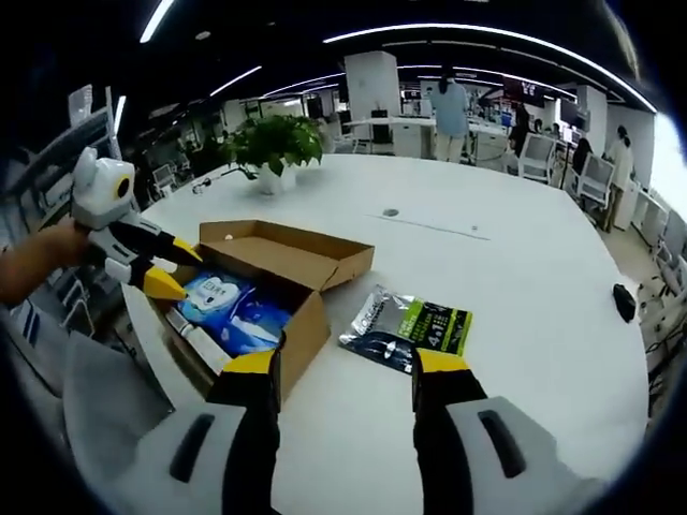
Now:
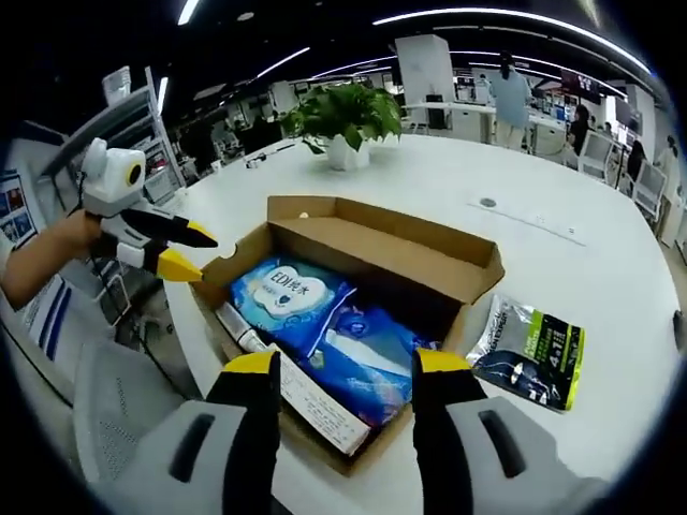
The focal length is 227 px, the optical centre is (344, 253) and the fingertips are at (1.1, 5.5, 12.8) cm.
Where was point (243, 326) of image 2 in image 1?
[183, 322]
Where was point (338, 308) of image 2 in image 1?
[242, 301]
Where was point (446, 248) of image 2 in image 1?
[320, 251]
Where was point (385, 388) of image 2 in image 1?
[263, 350]
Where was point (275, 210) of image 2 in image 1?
[205, 234]
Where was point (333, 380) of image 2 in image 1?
[234, 348]
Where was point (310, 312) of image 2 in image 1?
[227, 307]
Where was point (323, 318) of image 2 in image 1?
[232, 308]
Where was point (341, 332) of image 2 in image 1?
[246, 319]
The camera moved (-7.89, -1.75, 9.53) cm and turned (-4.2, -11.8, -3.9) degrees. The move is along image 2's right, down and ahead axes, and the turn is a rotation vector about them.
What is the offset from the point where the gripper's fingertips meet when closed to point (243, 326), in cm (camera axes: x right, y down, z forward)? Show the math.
In image 1: (183, 322)
Lens distortion: too large to triangulate
Depth by eye ≈ 25.3 cm
Right of the camera ≈ -12.7 cm
Down from the camera ≈ 9.2 cm
Offset = (right, down, depth) − fingertips = (-12.7, 9.2, 25.3) − (1.1, 5.5, 12.8) = (-13.8, 3.7, 12.5) cm
Between the fingers? no
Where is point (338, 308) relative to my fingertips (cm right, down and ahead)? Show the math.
In image 1: (242, 301)
Lens distortion: too large to triangulate
Depth by eye ≈ 23.0 cm
Right of the camera ≈ -0.7 cm
Down from the camera ≈ 5.7 cm
Offset = (right, down, depth) − fingertips = (-0.7, 5.7, 23.0) − (1.1, 5.5, 12.8) = (-1.8, 0.2, 10.2) cm
Between the fingers? no
